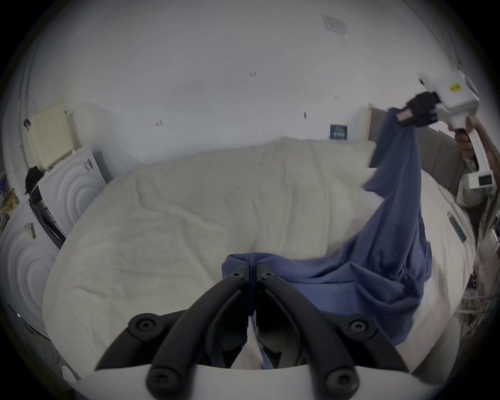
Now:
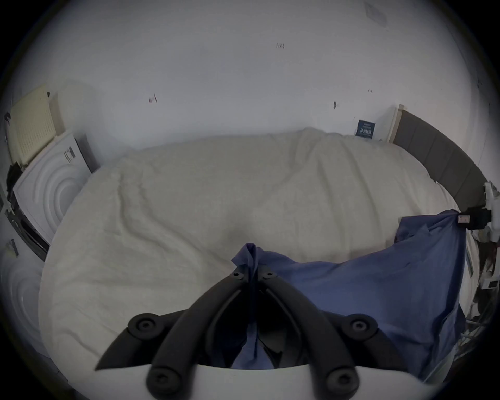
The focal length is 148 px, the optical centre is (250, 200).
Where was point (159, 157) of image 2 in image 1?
[166, 167]
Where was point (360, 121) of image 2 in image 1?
[332, 125]
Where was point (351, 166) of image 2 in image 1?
[312, 159]
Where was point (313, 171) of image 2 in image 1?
[277, 165]
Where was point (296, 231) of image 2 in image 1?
[255, 198]
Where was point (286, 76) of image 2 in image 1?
[260, 98]
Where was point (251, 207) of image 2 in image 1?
[227, 188]
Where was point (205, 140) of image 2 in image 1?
[200, 154]
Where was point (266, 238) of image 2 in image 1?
[234, 203]
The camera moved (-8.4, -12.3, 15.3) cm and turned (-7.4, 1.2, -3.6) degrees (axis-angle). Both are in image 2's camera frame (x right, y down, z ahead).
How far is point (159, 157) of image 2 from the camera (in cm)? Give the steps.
In image 1: (166, 167)
Lens distortion: too large to triangulate
Estimated depth: about 54.5 cm
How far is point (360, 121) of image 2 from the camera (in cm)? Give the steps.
In image 1: (332, 125)
Lens distortion: too large to triangulate
Estimated depth: about 70.6 cm
